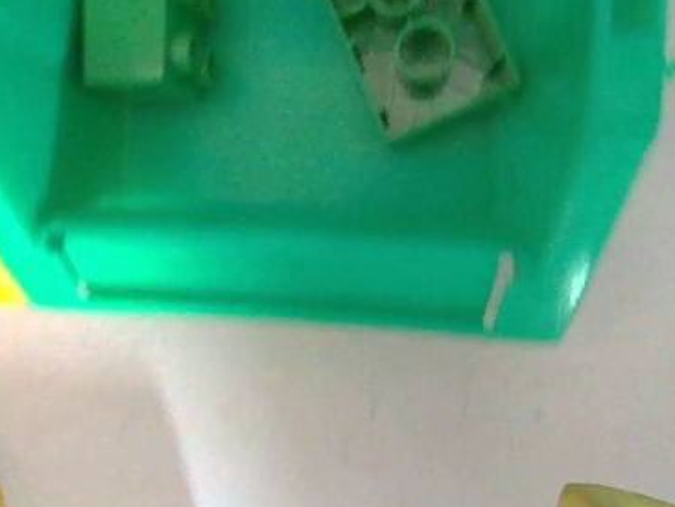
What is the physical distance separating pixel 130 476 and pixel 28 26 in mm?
125

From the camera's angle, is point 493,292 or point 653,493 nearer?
point 493,292

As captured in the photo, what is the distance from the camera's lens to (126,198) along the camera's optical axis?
0.188 metres

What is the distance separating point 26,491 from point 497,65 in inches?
6.84

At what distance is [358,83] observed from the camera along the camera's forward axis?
184mm

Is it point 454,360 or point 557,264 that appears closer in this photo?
point 557,264

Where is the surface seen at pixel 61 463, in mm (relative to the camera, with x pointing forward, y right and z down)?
(203, -80, 61)

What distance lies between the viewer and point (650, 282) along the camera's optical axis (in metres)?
0.182

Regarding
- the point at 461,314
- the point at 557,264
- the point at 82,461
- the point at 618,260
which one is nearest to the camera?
the point at 557,264

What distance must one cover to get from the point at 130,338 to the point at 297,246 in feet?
0.254

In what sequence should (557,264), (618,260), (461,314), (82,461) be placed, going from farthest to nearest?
(82,461) → (618,260) → (461,314) → (557,264)

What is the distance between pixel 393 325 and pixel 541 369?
0.050 m

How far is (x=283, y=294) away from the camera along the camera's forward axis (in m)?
0.156

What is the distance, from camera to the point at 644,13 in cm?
10.5

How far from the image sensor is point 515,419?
188mm

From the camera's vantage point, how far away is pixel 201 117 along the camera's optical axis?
189mm

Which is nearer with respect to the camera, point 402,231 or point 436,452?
point 402,231

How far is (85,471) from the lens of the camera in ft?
0.665

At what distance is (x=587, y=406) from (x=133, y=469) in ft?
0.403

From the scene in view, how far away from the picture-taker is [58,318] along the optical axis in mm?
201

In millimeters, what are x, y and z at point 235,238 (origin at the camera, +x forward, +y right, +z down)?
(145, -21, -3)

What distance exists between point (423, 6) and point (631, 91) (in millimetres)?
70

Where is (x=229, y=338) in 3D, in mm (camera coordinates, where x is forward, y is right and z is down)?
(195, -29, 23)
